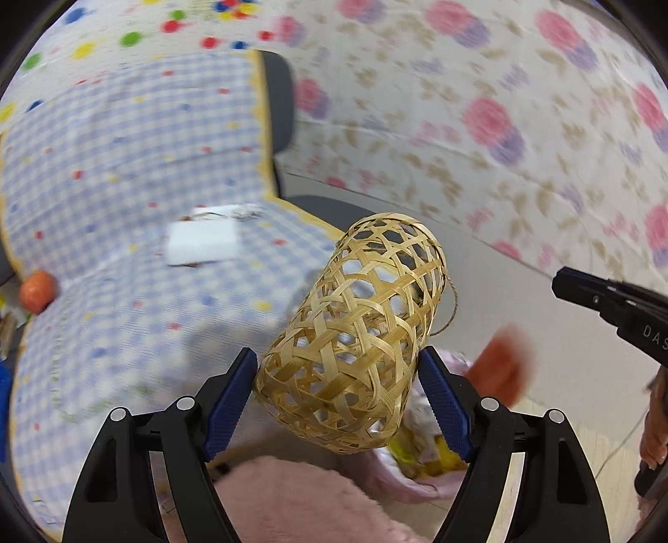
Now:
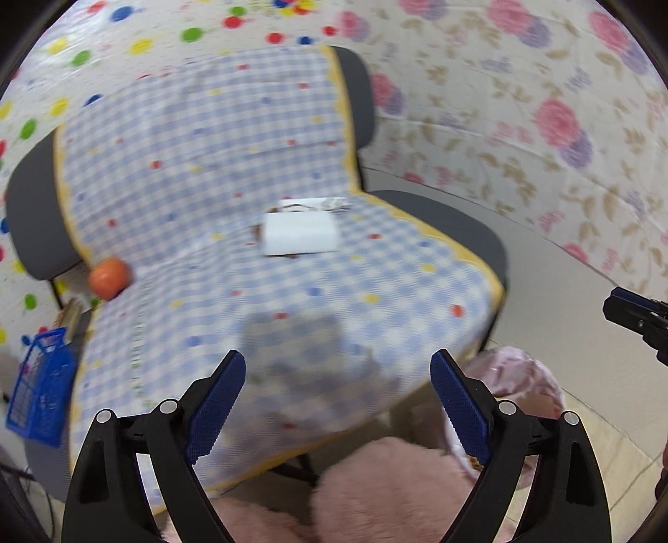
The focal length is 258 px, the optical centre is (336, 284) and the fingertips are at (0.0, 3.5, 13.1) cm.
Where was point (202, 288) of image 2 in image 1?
[112, 300]
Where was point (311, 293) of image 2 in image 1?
[205, 303]
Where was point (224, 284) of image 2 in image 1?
[130, 296]
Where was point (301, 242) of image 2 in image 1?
[202, 250]
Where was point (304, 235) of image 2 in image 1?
[205, 244]
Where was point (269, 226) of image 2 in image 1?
[173, 236]
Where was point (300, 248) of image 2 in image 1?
[201, 257]
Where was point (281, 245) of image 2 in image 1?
[183, 254]
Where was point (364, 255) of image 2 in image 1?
[264, 262]
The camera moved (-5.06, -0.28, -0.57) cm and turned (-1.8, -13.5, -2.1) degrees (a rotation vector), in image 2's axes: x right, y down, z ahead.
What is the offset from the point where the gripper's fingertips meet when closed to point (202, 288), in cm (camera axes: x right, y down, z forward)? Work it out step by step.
In image 1: (112, 300)
Lens distortion: too large to triangulate
Depth by eye ~ 30.2 cm
Right of the camera ~ -17.3 cm
Down from the camera ~ 0.5 cm
From the fingertips = (right, down, depth) - fingertips = (-17.3, 0.5, 30.2) - (0.0, 3.5, 13.1) = (-17.3, -3.0, 17.1) cm
Would closing now pinch that exact spot? no
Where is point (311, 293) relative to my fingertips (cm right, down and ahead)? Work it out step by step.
In image 1: (205, 303)
Lens distortion: too large to triangulate
Depth by eye ~ 28.4 cm
Right of the camera = (x - centre x) * depth / focal length = (311 - 336) * 28.4 / 258 = -2.8 cm
Down from the camera = (y - centre y) * depth / focal length = (293 - 284) * 28.4 / 258 = 1.0 cm
From the fingertips = (right, down, depth) - fingertips = (-2.8, 1.0, 28.4) - (0.0, 3.5, 13.1) = (-2.8, -2.5, 15.3) cm
Would closing now pinch that exact spot? no
